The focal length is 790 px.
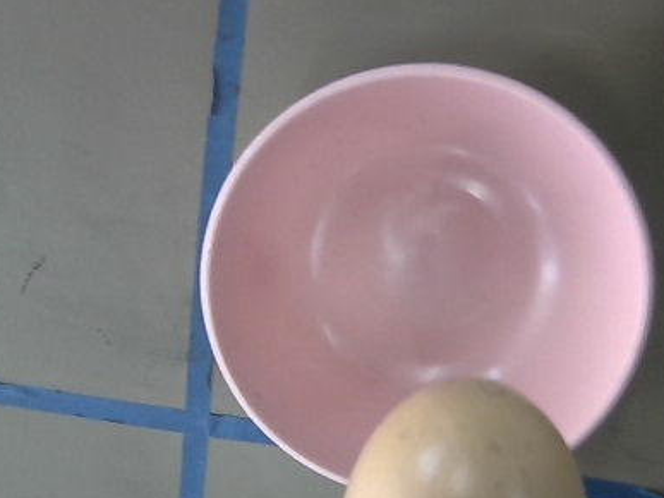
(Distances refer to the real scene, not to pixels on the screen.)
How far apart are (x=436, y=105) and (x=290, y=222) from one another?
66 millimetres

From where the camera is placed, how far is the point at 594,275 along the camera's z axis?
249mm

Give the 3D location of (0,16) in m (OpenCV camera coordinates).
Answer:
(-0.118, -0.083, 0.299)

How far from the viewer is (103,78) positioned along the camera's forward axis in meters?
0.296

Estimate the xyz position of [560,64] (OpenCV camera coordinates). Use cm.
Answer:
(7.7, -6.3, 26.7)

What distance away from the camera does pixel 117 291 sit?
1.028 ft

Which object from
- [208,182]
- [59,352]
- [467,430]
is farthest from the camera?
[59,352]

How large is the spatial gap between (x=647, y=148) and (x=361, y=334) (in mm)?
120

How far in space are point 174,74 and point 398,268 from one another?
4.17 inches

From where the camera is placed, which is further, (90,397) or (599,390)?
(90,397)

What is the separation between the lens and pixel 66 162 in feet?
1.004

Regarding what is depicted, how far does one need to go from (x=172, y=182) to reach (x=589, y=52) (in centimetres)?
15.5

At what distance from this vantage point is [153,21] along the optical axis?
0.948ft

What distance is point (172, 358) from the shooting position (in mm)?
315

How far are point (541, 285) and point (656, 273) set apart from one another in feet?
0.141

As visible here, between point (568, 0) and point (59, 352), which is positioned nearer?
point (568, 0)

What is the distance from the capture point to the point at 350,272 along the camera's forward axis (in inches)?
11.27

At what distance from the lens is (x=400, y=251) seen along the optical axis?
0.929ft

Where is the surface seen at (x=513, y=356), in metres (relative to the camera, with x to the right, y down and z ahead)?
(0.064, 0.038, 0.276)

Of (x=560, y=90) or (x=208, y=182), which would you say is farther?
(x=208, y=182)

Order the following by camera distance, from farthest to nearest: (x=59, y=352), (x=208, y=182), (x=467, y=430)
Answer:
(x=59, y=352)
(x=208, y=182)
(x=467, y=430)

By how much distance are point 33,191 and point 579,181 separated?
0.660 feet

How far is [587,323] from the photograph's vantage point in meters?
0.251
